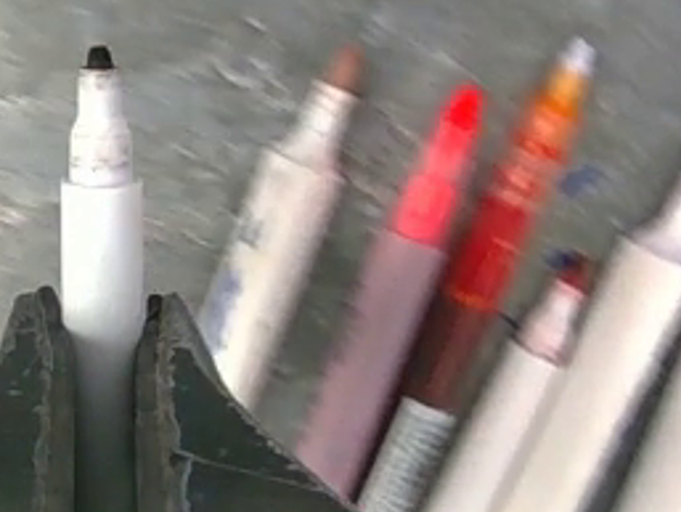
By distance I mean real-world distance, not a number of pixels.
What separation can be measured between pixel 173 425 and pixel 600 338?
0.369ft

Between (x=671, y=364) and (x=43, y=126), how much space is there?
0.112 meters

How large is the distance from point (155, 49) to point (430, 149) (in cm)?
4.9

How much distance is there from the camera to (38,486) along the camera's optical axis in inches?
3.28

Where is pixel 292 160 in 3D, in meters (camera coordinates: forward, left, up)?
(0.190, 0.008, 0.016)

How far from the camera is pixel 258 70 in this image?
0.629 feet

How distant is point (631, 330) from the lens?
195 mm

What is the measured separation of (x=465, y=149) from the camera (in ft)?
0.632

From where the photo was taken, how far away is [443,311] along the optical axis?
0.196m

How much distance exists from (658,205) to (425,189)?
3.8cm

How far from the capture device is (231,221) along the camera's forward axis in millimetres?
196

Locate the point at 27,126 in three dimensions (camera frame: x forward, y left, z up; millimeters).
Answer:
(192, 54, 22)

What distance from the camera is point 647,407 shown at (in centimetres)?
20.3

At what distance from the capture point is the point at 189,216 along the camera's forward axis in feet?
0.642

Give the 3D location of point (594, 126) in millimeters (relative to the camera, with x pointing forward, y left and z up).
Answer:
(196, -40, 21)

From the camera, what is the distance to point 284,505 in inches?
3.32
